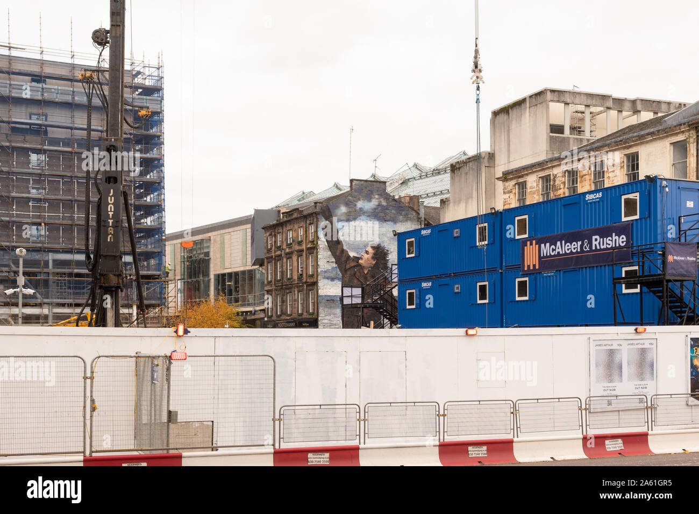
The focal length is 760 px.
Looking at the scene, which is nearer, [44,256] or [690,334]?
[690,334]

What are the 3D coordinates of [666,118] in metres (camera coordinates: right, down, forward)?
(17.11, -7.47, 41.19)

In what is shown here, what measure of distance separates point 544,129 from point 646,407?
35066 mm

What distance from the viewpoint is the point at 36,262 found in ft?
193

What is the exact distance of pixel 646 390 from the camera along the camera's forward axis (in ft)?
58.5

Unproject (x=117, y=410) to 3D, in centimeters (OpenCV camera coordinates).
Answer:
(-433, 286, 1423)

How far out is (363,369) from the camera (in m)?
16.0

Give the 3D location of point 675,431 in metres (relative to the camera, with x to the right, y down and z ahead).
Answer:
(7.41, 3.97, 17.36)

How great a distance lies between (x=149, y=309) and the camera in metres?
62.0

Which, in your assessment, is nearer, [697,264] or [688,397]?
[688,397]

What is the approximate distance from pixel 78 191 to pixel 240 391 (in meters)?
51.8

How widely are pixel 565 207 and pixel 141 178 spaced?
4380cm

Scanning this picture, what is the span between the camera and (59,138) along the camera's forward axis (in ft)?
204

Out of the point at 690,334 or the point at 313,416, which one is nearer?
the point at 313,416

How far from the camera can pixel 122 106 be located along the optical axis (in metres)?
20.2

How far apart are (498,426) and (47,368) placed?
29.4 ft

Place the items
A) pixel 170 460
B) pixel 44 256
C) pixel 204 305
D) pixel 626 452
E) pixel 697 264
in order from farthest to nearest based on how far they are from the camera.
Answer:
pixel 204 305
pixel 44 256
pixel 697 264
pixel 626 452
pixel 170 460

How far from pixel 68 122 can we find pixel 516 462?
5628 cm

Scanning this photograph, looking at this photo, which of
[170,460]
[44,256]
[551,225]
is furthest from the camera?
[44,256]

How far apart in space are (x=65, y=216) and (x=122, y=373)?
165ft

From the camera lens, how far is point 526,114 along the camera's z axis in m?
51.9

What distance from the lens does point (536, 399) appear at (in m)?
16.3

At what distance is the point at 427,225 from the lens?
243ft
